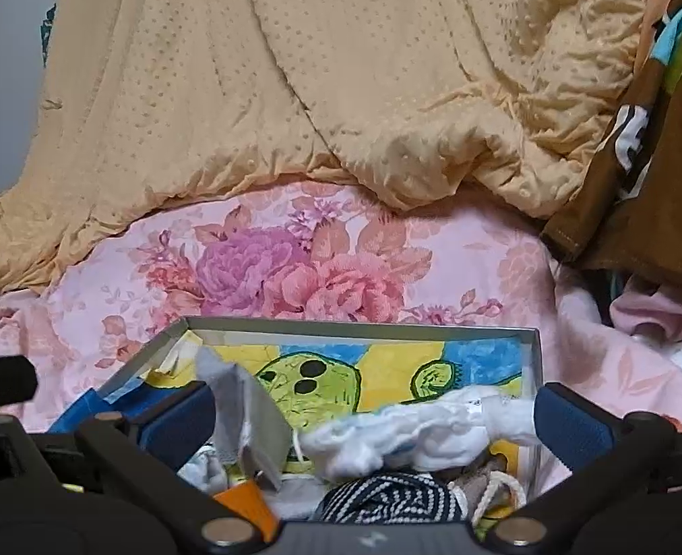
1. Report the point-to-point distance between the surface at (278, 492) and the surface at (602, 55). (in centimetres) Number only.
48.0
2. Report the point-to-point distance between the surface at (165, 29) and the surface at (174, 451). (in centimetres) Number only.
81.2
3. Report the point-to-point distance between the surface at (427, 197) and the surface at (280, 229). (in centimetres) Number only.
16.9
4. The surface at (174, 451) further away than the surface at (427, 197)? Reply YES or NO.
NO.
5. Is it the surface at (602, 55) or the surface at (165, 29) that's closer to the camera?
surface at (602, 55)
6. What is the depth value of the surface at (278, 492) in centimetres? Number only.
29.1
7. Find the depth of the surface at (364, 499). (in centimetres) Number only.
21.6
